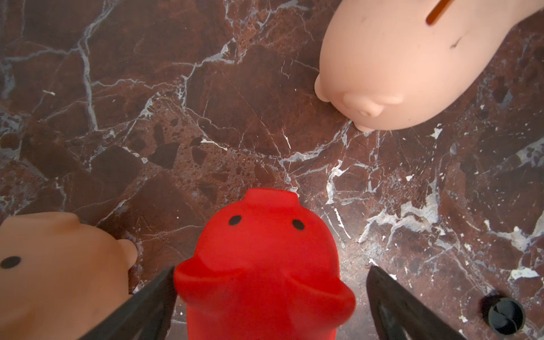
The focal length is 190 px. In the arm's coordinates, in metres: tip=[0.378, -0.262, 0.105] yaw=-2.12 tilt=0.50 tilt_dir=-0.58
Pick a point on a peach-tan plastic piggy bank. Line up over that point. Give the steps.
Peach-tan plastic piggy bank: at (399, 66)
Spot straight below the gripper: (270, 276)
Error right in the image ≈ 0.069 m
Error up in the image ≈ 0.101 m
Image right, in the arm's axes = (cos(yaw), sin(yaw)) = (cos(-2.12), sin(-2.12)) = (-0.522, -0.853)
Image up, in the arm's axes = (-sin(yaw), cos(yaw)) = (0.853, -0.522)
Move = error right × image right + error up × image up = 0.069 × (-0.522, -0.853) + 0.101 × (0.853, -0.522) = (0.050, -0.112) m
Target = tip + move = (0.378, -0.262) + (0.050, -0.112) = (0.428, -0.374) m
Distance to move = √(0.050² + (-0.112)²) = 0.123 m
Lined up to begin with (within 0.02 m)? 0.123 ≥ 0.02, so no
